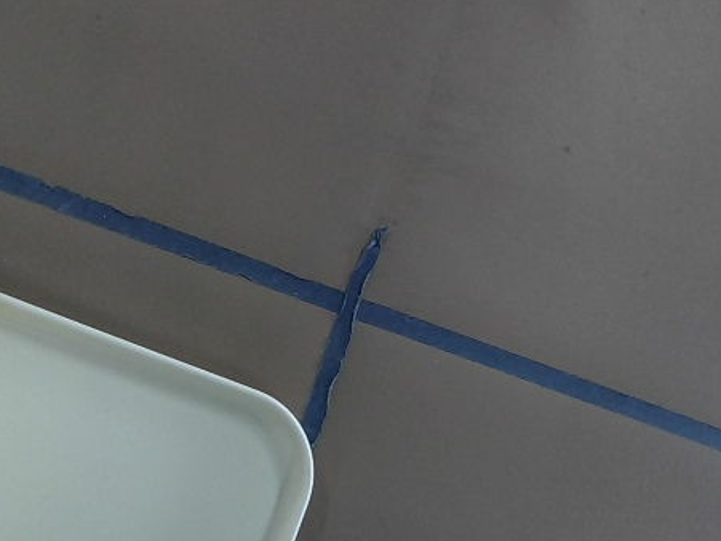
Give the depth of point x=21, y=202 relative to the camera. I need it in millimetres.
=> 304 mm
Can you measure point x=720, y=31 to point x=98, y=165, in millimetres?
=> 327 mm
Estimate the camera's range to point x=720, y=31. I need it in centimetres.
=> 40.3 cm
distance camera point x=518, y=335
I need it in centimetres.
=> 34.3 cm
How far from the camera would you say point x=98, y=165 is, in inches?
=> 12.4 in
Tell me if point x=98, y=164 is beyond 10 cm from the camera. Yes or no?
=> yes
